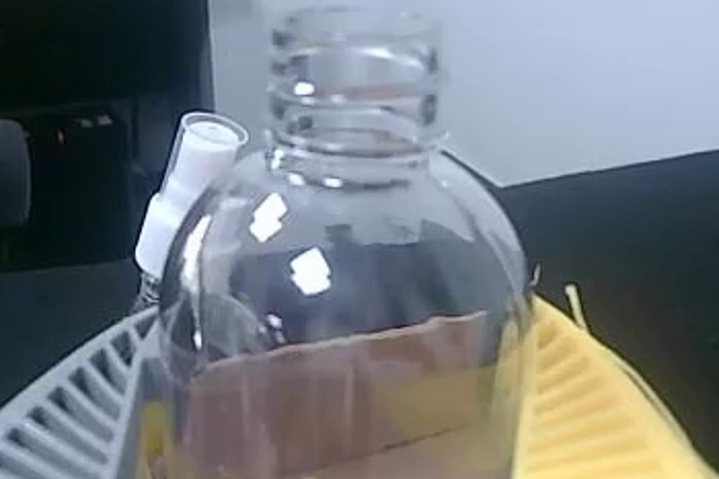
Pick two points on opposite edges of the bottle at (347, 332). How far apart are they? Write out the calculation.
Actual span ≈ 4.1 cm
Edges: (163, 332), (522, 332)
Span in the image = 522 − 163 = 359 px
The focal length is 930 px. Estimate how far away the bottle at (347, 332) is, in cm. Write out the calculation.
Distance from the camera = focal length × actual span / span in the image = 930 × 4.1 / 359 = 10.6 cm
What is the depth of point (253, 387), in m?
0.100
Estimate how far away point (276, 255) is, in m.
0.101
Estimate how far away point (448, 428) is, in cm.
10.2
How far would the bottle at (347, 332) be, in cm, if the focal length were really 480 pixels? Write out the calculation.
Distance from the camera = focal length × actual span / span in the image = 480 × 4.1 / 359 = 5.5 cm
